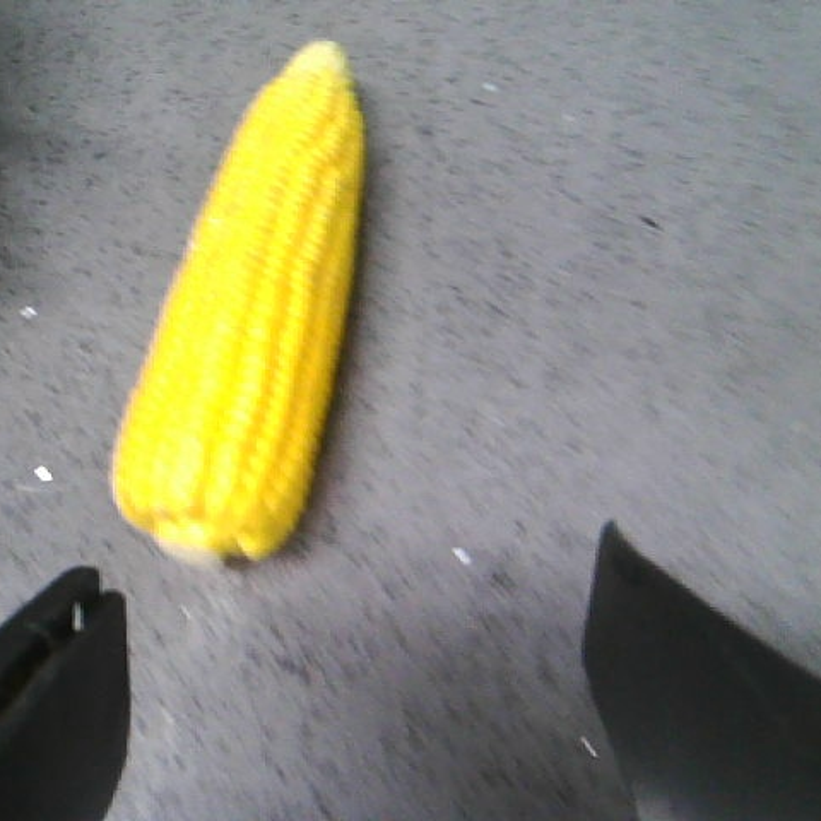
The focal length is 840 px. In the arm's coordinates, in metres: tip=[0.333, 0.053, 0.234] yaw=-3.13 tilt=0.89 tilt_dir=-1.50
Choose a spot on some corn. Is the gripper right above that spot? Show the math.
Corn: at (224, 418)
Spot straight below the gripper: (389, 746)
Offset right in the image ≈ -0.036 m
Offset up in the image ≈ 0.070 m
Image right, in the arm's axes = (cos(yaw), sin(yaw)) = (cos(-3.13), sin(-3.13)) = (-1.000, -0.012)
Image up, in the arm's axes = (-sin(yaw), cos(yaw)) = (0.012, -1.000)
Move = offset right × image right + offset up × image up = -0.036 × (-1.000, -0.012) + 0.070 × (0.012, -1.000) = (0.037, -0.070) m
Target = tip + move = (0.333, 0.053) + (0.037, -0.070) = (0.370, -0.017) m
Distance to move = √(0.037² + (-0.070)²) = 0.079 m
Lined up (within 0.02 m)? 0.079 ≥ 0.02, so no
